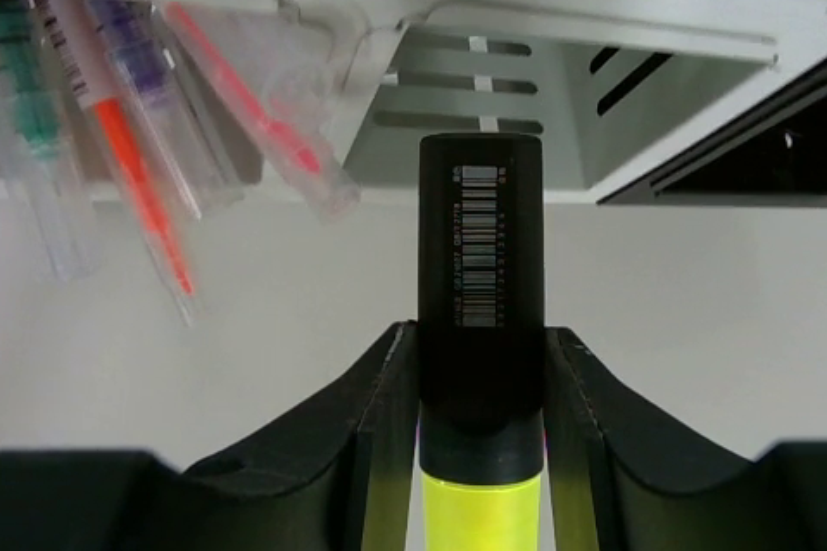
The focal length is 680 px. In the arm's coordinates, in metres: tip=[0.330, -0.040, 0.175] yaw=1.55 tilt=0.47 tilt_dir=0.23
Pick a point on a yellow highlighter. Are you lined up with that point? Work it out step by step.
Yellow highlighter: at (482, 332)
Spot straight below the gripper: (479, 329)
Offset right in the image ≈ 0.001 m
Offset up in the image ≈ 0.020 m
Image right, in the arm's axes = (cos(yaw), sin(yaw)) = (cos(1.55), sin(1.55)) = (0.021, 1.000)
Image up, in the arm's axes = (-sin(yaw), cos(yaw)) = (-1.000, 0.021)
Move = offset right × image right + offset up × image up = 0.001 × (0.021, 1.000) + 0.020 × (-1.000, 0.021) = (-0.020, 0.001) m
Target = tip + move = (0.330, -0.040) + (-0.020, 0.001) = (0.310, -0.039) m
Length of the move = √((-0.020)² + 0.001²) = 0.02002 m
Lined up (within 0.02 m)? 0.02002 ≥ 0.02, so no
